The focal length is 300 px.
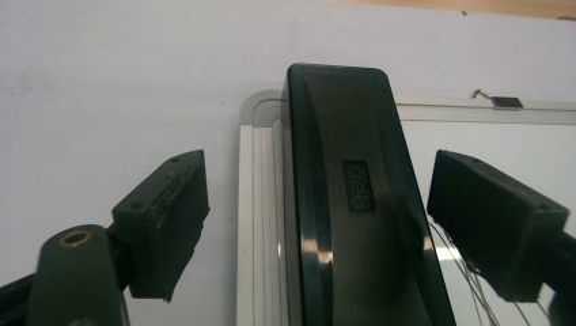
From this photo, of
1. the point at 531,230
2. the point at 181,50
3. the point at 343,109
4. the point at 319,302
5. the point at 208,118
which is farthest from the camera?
the point at 181,50

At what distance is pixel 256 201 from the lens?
0.13 m

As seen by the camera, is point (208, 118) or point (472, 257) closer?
point (472, 257)

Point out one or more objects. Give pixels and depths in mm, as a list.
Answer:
- eraser (353, 203): 107 mm

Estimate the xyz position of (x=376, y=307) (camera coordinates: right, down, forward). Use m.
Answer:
(0.028, 0.045, 0.091)

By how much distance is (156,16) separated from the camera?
203 millimetres

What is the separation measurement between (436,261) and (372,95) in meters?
0.07

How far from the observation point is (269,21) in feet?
0.71

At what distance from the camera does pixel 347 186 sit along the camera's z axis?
4.35 inches

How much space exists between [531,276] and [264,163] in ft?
0.34

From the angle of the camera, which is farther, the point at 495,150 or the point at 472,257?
the point at 495,150

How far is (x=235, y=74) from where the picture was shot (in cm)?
18.5

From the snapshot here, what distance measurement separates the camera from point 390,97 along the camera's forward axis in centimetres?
13.6

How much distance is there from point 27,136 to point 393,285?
18.0 cm

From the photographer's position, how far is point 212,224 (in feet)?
0.45

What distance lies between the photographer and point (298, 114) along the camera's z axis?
125 millimetres

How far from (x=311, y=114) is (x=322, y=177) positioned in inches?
1.17

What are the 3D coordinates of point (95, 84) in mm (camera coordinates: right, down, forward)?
(-110, -45, 168)
